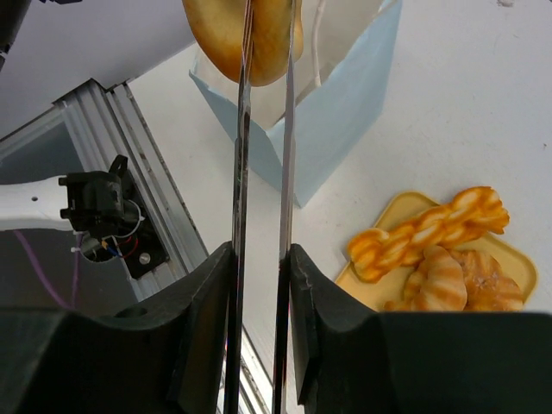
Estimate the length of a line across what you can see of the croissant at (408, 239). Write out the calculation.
Real size ≈ 21.6 cm
Edge pixels: (352, 262), (501, 204)
Size in the image = sqrt((501 - 352)^2 + (262 - 204)^2) = 160 px
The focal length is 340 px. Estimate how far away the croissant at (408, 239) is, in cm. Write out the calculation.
Distance = focal length * real size / size in the image = 340 * 21.6 / 160 = 45.9 cm
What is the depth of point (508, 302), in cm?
42.7
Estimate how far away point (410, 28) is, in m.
0.59
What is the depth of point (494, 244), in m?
0.48
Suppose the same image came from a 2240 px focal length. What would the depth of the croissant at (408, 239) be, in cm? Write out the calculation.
Distance = focal length * real size / size in the image = 2240 * 21.6 / 160 = 302.4 cm
